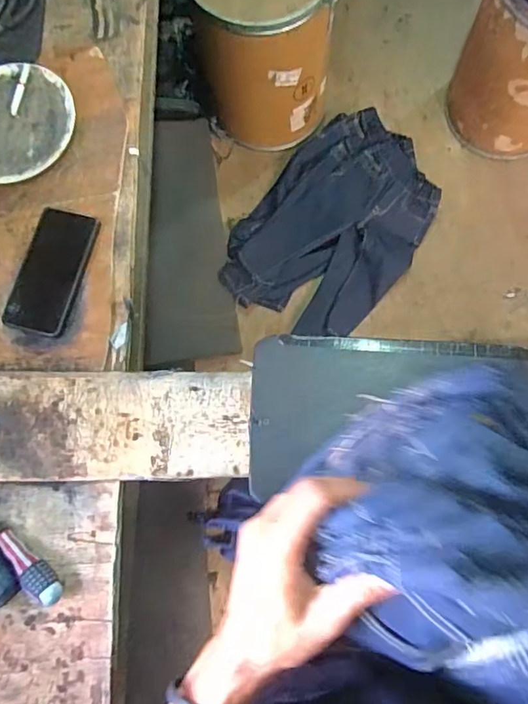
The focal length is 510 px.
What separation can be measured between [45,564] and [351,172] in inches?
51.12

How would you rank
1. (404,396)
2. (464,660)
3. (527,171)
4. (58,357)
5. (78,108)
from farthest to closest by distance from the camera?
(527,171), (78,108), (58,357), (404,396), (464,660)

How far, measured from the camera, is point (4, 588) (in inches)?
22.48

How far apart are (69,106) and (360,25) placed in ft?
4.350

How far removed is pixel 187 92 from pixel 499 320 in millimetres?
1175

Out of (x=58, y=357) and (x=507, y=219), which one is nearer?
(x=58, y=357)

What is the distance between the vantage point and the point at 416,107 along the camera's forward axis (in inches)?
62.82

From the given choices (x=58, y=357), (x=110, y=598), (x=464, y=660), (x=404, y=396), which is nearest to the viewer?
(x=464, y=660)

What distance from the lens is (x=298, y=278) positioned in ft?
4.949

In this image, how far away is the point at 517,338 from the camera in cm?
142.8

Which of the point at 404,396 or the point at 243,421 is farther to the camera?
the point at 243,421

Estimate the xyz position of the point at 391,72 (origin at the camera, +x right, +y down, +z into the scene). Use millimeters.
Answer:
(409, -887, 1629)

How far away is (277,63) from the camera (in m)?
1.419

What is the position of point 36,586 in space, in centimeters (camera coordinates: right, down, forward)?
(-24.9, 25.8, 57.2)

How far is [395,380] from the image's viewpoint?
58.2 cm

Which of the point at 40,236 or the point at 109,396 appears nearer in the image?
the point at 109,396

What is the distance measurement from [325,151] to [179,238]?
0.532 m

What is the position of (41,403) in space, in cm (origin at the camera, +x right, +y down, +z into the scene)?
(-26.4, 6.2, 63.0)

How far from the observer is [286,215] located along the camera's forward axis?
1.521 m

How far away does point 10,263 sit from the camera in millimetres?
679

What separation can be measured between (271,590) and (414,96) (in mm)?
1663

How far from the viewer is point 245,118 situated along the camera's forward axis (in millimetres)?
1582

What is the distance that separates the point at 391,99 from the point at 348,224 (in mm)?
475
